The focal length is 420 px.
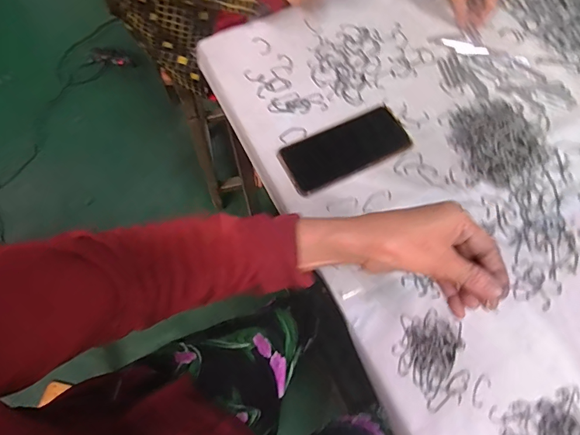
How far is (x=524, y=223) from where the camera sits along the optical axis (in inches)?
20.32

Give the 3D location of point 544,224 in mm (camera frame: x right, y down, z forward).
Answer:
(317, 9, 515)

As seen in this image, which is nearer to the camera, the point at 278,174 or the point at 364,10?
the point at 278,174

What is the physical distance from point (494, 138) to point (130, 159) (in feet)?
4.47

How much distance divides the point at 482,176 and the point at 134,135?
135.2 cm

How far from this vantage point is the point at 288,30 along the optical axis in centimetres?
64.7

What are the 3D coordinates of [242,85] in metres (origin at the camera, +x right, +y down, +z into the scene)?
(-0.069, -0.190, 0.600)

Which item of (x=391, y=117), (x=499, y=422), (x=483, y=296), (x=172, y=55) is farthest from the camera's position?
(x=172, y=55)

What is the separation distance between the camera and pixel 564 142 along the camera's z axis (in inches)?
22.16

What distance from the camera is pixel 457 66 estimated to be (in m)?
0.62

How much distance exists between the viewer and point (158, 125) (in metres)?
1.55

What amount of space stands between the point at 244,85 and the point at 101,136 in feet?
3.81

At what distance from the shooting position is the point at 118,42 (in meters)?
1.86

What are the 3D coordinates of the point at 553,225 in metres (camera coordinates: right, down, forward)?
(0.327, 0.011, 0.514)

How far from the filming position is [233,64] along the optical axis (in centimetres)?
61.2

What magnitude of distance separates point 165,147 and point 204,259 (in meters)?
1.32

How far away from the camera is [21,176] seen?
1.51 m

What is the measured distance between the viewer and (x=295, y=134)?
56.7 centimetres

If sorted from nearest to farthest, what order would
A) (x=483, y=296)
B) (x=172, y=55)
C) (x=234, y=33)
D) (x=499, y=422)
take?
(x=483, y=296), (x=499, y=422), (x=234, y=33), (x=172, y=55)

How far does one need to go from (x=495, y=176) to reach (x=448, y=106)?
12.5cm

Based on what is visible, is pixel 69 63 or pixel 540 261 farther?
pixel 69 63

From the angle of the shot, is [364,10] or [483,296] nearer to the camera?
[483,296]

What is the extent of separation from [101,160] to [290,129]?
1.22 meters
